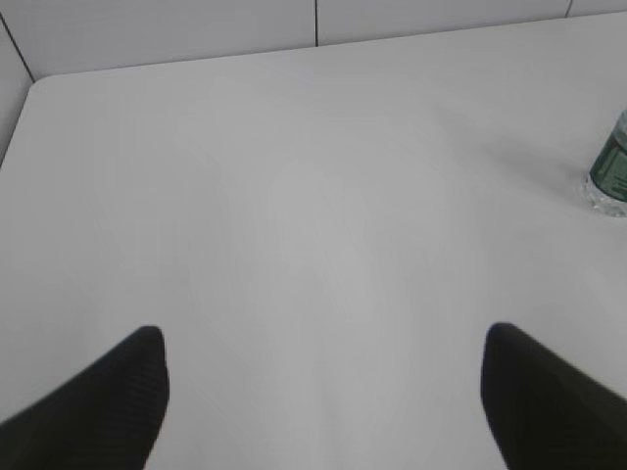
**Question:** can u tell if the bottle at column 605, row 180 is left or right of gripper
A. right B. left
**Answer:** A.

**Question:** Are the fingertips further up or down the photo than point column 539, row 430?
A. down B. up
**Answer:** B.

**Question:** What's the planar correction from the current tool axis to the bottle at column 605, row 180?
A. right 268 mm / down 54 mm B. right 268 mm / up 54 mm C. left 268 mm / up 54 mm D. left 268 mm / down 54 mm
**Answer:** A.

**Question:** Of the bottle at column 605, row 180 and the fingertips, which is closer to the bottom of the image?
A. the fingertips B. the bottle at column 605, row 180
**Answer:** A.

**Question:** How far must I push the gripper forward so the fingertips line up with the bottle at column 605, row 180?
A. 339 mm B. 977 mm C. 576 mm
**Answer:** A.

